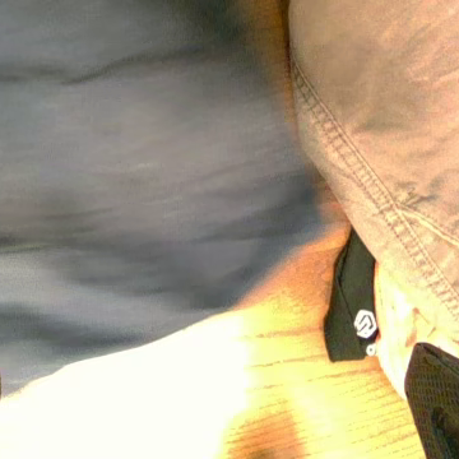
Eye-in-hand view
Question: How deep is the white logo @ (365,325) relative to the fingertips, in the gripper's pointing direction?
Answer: ~0.150 m

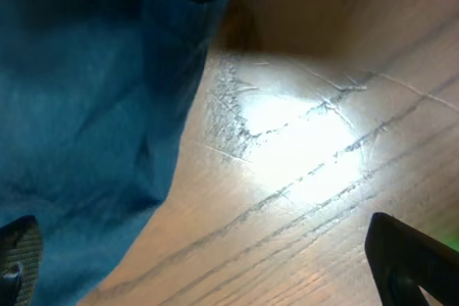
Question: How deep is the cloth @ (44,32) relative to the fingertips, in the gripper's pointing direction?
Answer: ~0.059 m

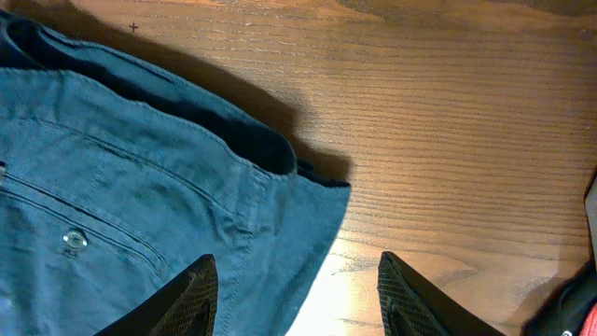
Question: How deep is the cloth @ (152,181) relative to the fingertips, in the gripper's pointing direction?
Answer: ~0.124 m

